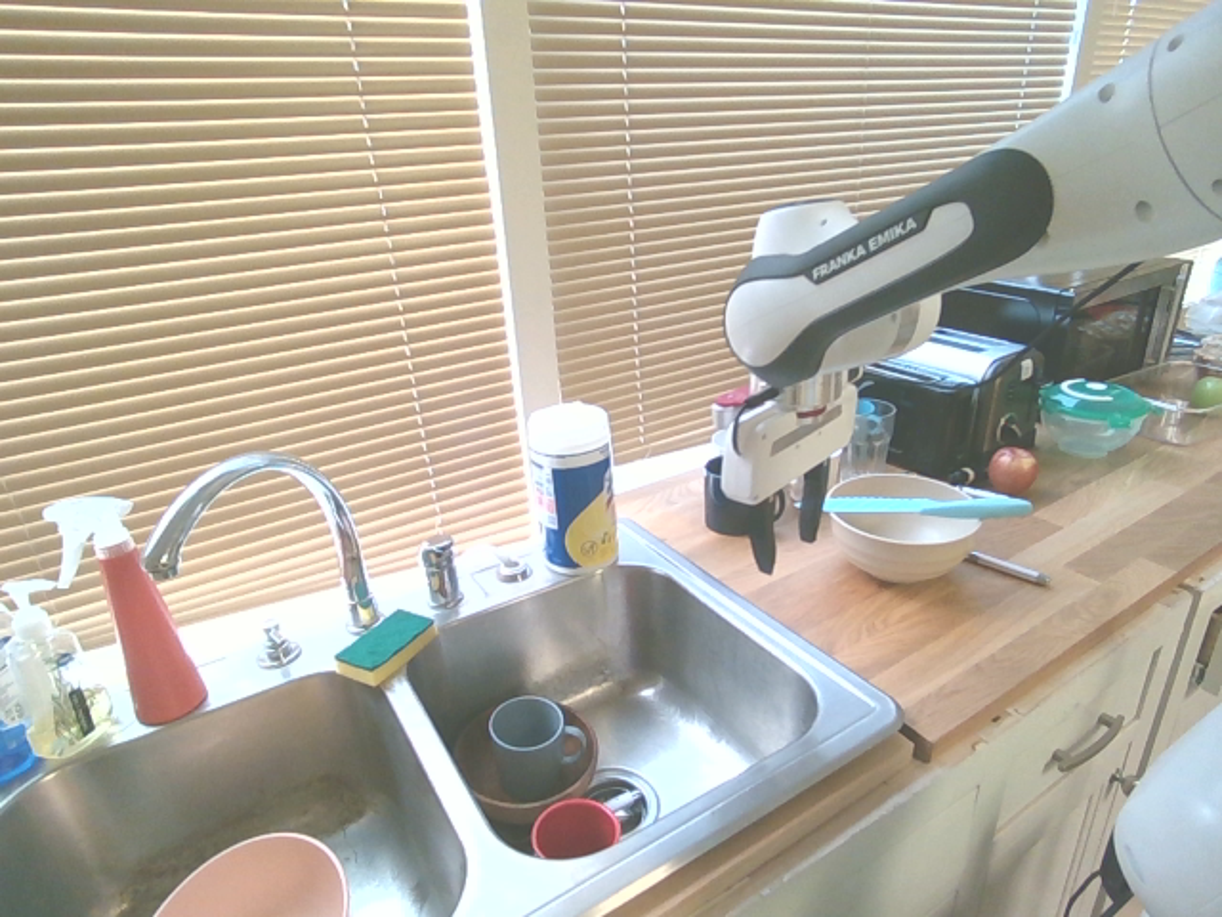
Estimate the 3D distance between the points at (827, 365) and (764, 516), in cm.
20.0
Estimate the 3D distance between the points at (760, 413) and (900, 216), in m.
0.255
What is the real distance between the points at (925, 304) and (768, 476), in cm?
20.1
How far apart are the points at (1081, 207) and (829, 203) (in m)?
0.265
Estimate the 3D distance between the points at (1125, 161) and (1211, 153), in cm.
3.5
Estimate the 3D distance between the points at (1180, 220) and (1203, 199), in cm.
1.3
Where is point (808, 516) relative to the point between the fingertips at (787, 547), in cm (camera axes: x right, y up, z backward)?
2.7, 3.1, -1.9
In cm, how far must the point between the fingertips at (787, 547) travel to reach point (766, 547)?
5.7
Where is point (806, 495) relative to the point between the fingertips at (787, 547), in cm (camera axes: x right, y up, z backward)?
2.3, 5.4, -1.2
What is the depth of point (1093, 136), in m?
0.394
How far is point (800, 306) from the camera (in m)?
0.535
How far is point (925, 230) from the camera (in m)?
0.451
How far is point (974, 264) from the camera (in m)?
0.437
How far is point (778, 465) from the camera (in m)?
0.710
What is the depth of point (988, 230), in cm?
42.3
